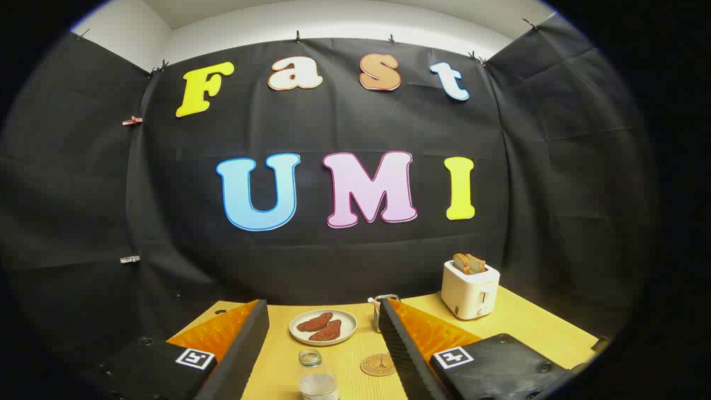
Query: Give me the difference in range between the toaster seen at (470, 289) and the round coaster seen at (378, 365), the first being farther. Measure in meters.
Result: 0.156
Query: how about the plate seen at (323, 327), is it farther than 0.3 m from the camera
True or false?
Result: true
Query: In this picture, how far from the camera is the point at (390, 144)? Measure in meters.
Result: 0.850
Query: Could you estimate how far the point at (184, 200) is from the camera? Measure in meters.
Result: 0.679
